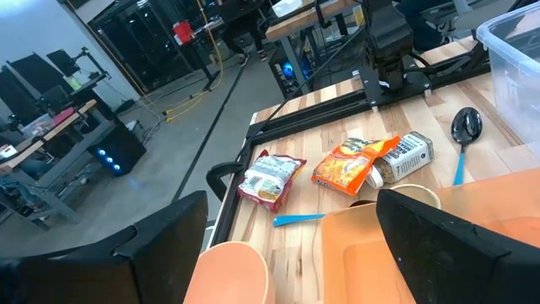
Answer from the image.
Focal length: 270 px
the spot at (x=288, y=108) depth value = 81 centimeters.
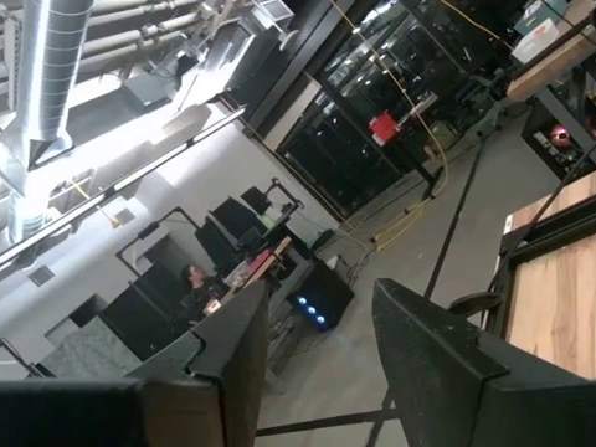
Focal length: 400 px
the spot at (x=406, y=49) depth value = 427 centimeters.
